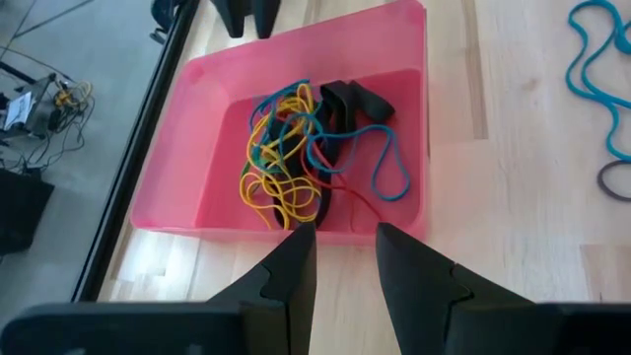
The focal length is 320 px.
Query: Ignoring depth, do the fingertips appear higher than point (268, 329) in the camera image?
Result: Yes.
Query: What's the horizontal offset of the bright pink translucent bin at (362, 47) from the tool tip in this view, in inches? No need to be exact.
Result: 1 inch right.
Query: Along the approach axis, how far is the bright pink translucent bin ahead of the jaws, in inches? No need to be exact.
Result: Around 8 inches.
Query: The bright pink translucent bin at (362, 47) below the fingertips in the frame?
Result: No.
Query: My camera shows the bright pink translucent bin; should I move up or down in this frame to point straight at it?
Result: Up.
